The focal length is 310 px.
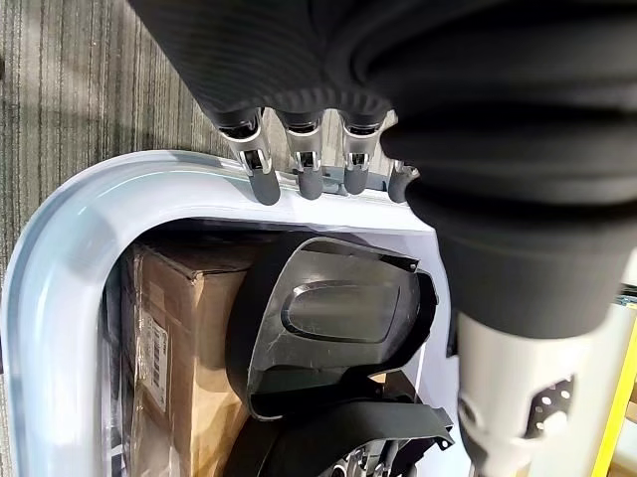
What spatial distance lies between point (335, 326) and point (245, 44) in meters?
0.248

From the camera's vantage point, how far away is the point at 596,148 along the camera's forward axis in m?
0.042

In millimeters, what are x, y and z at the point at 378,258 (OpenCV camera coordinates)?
(52, 2, 295)

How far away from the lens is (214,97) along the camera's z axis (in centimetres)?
8.2

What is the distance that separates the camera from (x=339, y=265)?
26.9 cm

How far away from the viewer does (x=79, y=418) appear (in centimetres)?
11.0

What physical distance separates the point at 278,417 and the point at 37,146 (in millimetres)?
465

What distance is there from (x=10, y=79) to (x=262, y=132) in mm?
472

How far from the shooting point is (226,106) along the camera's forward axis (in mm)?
86

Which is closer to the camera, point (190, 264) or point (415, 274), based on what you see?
point (190, 264)

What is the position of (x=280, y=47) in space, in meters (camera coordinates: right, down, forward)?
(-0.009, -0.041, 0.061)

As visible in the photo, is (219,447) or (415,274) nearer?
(219,447)

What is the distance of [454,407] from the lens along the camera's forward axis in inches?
15.96

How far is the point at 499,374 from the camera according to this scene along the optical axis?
6.4cm

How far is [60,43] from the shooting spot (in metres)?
0.397

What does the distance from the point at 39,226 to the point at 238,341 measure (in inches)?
4.97

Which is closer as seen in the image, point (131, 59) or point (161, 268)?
point (161, 268)

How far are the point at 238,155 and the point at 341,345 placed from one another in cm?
21.3

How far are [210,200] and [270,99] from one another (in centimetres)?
6.9

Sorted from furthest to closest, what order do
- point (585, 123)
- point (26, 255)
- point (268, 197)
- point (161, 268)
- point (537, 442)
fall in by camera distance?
1. point (161, 268)
2. point (268, 197)
3. point (26, 255)
4. point (537, 442)
5. point (585, 123)

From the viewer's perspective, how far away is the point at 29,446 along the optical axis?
0.104 m

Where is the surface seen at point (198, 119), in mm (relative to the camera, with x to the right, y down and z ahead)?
(-211, -232, 523)

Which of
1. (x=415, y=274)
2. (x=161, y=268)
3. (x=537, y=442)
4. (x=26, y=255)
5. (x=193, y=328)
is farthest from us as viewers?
(x=415, y=274)
